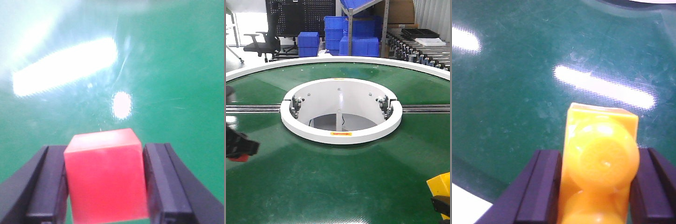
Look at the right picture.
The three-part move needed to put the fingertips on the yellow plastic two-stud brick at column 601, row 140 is 2 mm to the right, 25 mm up and 22 mm back.
